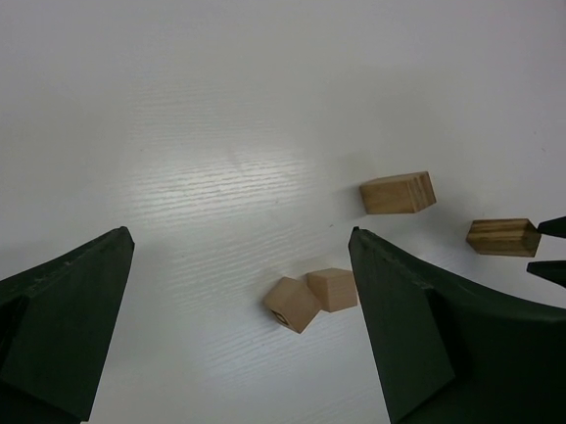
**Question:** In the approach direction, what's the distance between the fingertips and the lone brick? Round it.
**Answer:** ~13 centimetres

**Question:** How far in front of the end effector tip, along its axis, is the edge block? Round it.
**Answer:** ~13 centimetres

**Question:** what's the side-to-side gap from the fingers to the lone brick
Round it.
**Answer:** Right: 13 centimetres

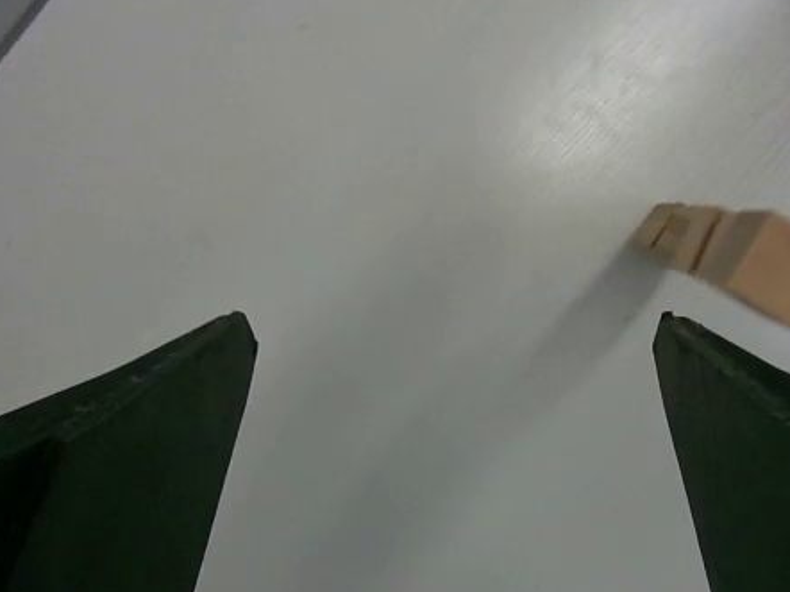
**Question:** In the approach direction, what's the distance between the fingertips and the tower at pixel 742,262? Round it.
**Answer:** ~6 centimetres

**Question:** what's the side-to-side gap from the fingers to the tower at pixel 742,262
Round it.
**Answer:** Right: 9 centimetres

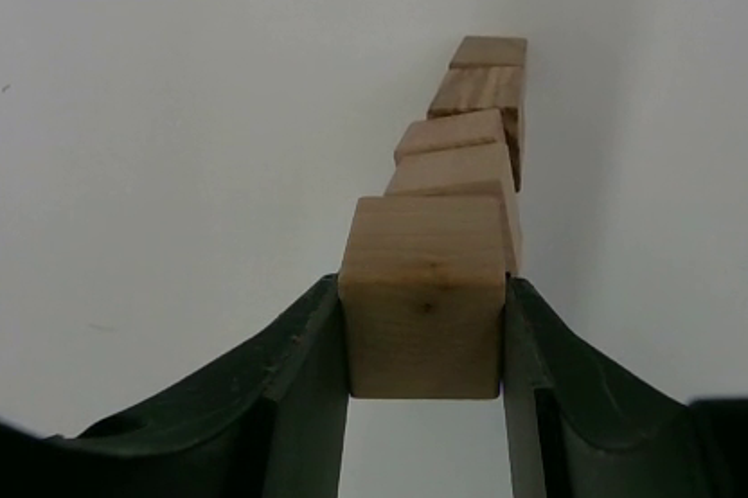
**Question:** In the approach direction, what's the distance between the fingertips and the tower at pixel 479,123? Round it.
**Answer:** ~7 centimetres

